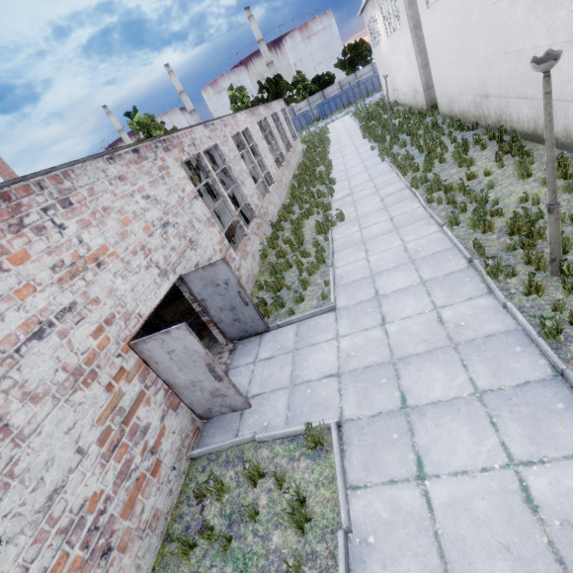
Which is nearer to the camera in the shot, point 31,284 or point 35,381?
point 35,381

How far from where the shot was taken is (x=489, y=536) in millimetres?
3062

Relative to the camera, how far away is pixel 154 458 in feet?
16.5

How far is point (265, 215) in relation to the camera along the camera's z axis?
1460 centimetres

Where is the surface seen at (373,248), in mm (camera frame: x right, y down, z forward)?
(2524, -1082, 9049)

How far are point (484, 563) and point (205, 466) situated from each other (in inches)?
164

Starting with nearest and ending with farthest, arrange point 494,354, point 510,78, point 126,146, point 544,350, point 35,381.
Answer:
point 35,381
point 544,350
point 494,354
point 126,146
point 510,78

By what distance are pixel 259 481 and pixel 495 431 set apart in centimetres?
335

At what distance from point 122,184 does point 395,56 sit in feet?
83.1

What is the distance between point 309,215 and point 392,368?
32.7ft

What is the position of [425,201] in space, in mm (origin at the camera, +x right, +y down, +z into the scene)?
(4442, -2714, 10060)

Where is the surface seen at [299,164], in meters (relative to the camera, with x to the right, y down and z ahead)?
(1.08, -9.45, 24.83)

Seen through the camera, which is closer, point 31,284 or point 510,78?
point 31,284

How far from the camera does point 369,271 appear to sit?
815 cm

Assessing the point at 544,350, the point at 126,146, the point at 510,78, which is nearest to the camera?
the point at 544,350

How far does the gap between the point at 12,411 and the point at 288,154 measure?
25.7 m

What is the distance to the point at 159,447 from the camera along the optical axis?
5194 millimetres

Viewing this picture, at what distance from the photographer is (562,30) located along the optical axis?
7.36m

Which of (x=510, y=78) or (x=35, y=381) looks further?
(x=510, y=78)

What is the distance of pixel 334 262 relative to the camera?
31.1ft

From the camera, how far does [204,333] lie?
931 centimetres

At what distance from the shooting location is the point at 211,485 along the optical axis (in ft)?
16.6

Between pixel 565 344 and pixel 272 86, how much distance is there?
66.5 m
